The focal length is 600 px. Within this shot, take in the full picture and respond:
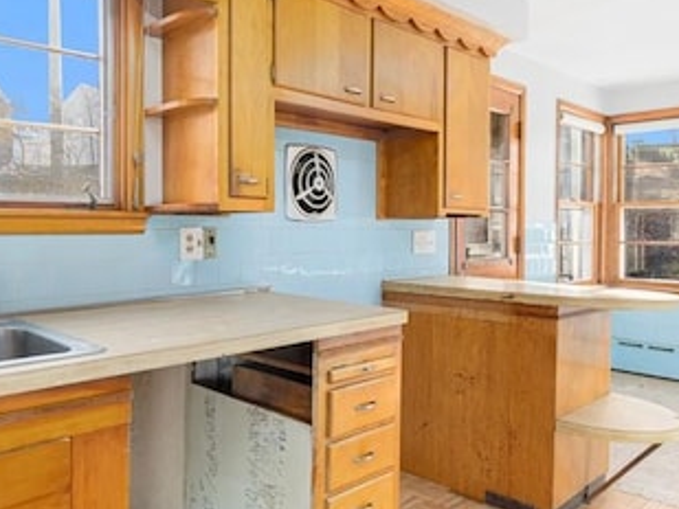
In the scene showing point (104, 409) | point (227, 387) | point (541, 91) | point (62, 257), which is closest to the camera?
point (104, 409)

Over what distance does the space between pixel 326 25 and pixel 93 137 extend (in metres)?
0.98

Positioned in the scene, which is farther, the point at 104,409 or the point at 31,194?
the point at 31,194

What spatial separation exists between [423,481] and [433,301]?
0.88 meters

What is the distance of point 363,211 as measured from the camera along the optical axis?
303cm

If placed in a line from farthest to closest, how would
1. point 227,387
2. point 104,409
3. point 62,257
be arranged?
point 227,387, point 62,257, point 104,409

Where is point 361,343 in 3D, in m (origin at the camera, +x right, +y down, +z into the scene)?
(0.05, 0.28, 1.95)

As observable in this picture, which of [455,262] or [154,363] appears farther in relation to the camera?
[455,262]

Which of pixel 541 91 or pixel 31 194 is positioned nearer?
pixel 31 194

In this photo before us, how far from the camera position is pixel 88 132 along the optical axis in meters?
1.98

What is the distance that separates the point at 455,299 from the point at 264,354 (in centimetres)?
114

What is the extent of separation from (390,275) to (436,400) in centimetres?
65

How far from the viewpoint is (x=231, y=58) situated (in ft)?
6.45

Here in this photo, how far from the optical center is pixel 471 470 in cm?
289

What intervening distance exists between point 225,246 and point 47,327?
887 mm

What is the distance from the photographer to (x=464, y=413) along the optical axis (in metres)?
2.91

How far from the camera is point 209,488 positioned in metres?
2.15

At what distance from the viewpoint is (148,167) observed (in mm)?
2095

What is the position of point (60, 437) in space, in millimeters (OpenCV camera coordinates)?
(-594, 389, 1200)

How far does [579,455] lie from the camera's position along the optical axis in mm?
2844

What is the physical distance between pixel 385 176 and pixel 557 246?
7.53 ft

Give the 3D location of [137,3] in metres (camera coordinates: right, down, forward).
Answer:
(-0.72, -0.90, 2.02)

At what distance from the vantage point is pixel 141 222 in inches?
79.9
